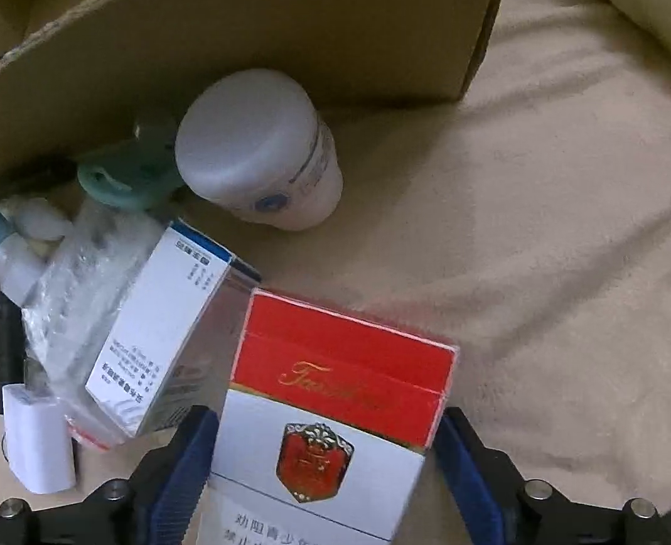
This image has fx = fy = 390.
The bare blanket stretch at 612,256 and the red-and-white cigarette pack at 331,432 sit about 10 cm from each other.
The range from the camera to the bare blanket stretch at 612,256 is 10 cm.
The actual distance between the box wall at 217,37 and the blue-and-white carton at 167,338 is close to 8 cm.
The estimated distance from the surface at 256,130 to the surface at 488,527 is 10 cm.
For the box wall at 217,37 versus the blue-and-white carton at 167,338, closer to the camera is the box wall.
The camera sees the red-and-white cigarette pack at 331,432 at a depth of 9 cm.
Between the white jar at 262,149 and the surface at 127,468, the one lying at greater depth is the surface at 127,468.
